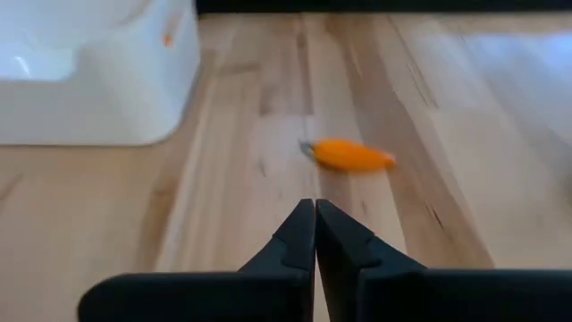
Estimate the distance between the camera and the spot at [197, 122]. about 8.6 inches
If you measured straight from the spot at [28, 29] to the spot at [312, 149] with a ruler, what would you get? about 11.0 inches
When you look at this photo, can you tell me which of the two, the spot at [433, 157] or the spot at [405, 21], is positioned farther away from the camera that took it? the spot at [405, 21]
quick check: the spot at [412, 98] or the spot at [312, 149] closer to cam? the spot at [312, 149]
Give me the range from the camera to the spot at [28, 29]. about 10.1 inches
